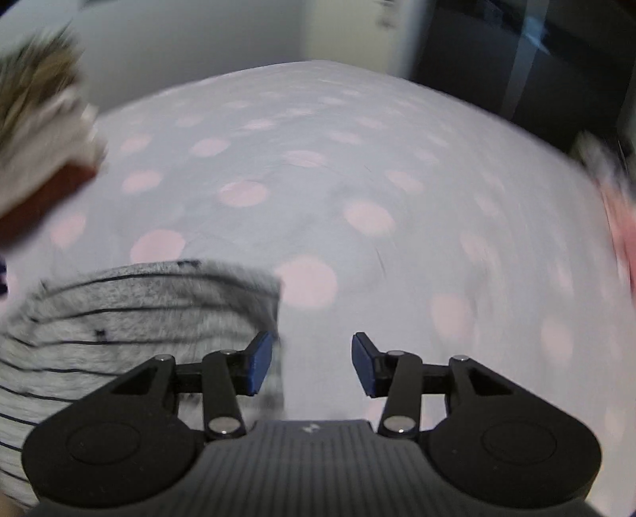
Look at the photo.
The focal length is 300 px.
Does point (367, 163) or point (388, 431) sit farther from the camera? Point (367, 163) is farther.
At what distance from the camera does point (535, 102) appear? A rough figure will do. That's 137 cm.
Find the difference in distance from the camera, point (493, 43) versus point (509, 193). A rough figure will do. It's 71 cm farther away.
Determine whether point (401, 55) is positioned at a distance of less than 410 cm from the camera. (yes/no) yes
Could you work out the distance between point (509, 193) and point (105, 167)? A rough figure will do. My estimate is 87 cm.
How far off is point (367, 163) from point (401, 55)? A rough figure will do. Best guess: 184 cm.
